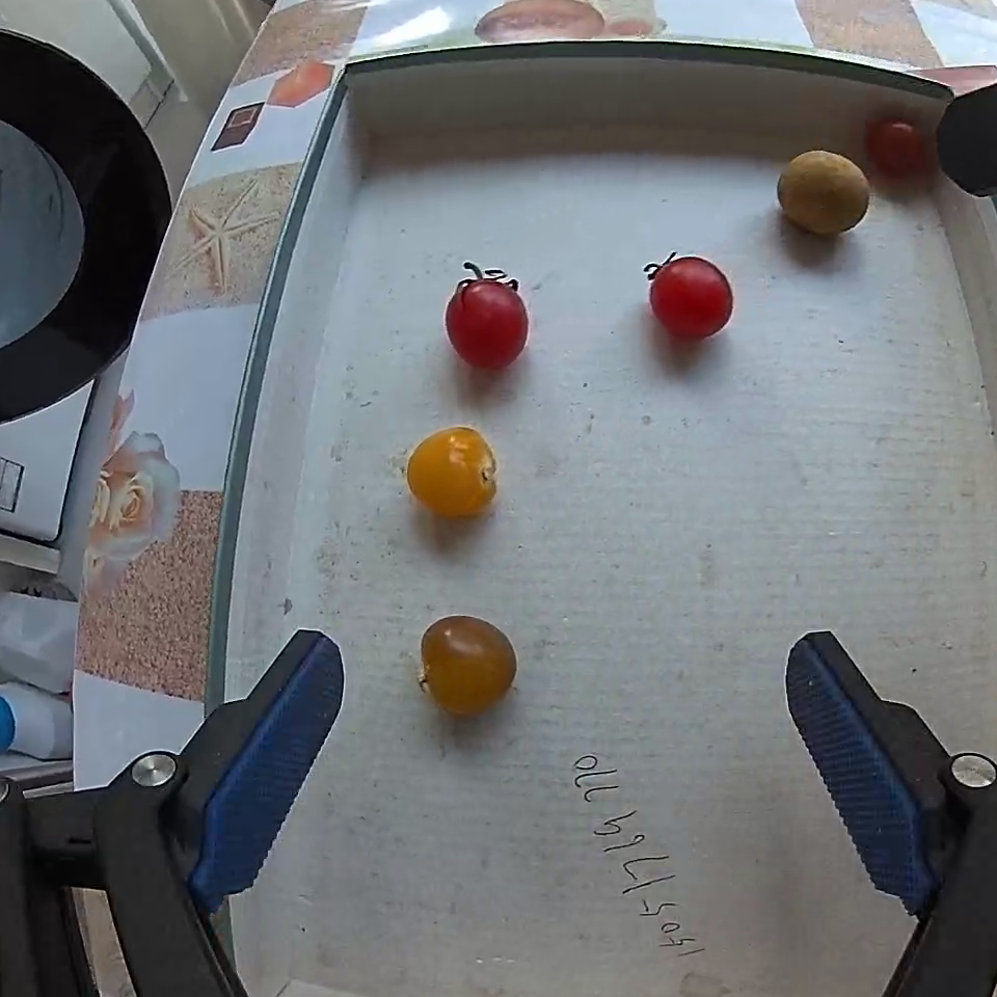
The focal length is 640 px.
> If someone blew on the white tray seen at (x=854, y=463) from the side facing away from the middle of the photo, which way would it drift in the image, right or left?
left
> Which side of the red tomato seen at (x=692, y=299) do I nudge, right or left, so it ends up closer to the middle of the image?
right
